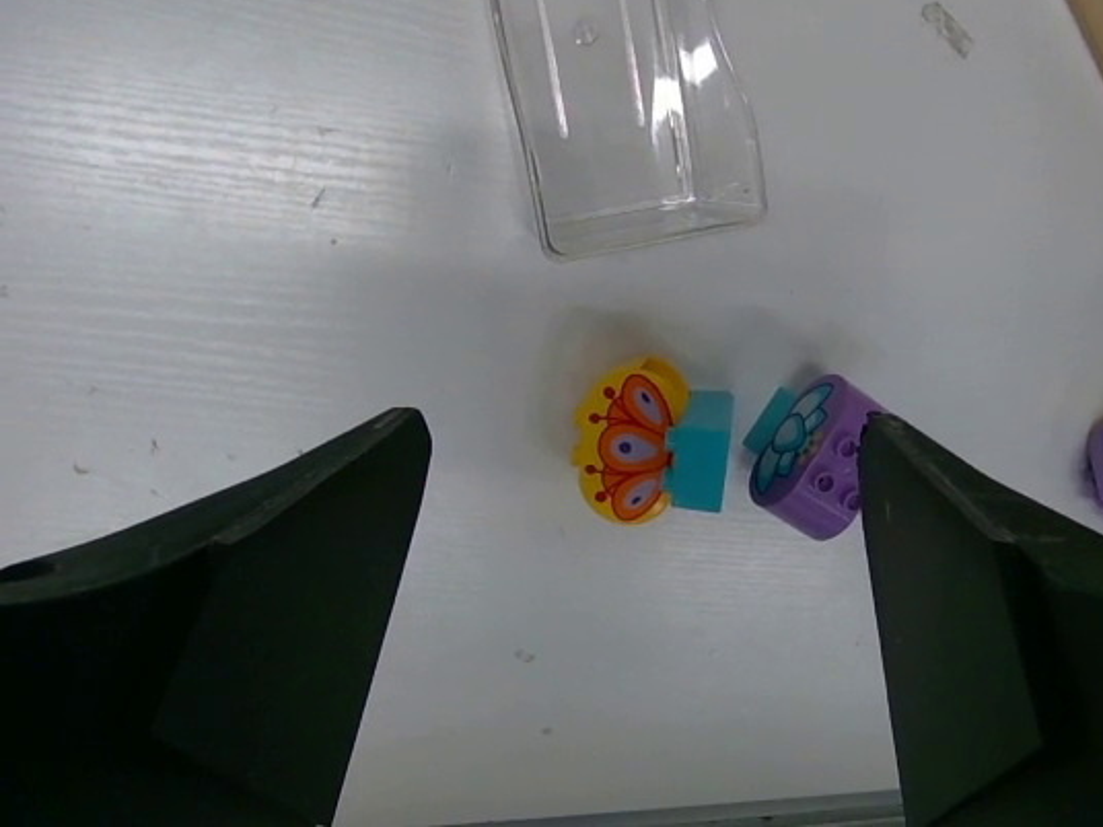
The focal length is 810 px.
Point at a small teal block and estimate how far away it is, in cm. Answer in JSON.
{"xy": [702, 437], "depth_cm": 29.6}
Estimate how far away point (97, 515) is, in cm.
30.1
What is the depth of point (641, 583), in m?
0.367
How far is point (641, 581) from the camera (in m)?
0.366
